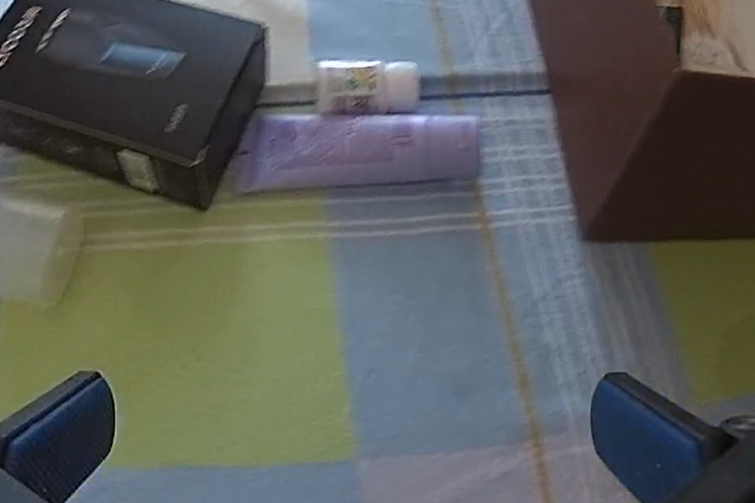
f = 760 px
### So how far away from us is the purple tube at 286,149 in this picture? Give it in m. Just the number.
0.34

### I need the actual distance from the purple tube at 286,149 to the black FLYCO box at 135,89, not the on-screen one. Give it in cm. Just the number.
7

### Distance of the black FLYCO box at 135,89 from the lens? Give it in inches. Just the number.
12

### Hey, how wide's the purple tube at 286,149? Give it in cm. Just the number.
3

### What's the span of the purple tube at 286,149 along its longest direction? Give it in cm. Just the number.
11

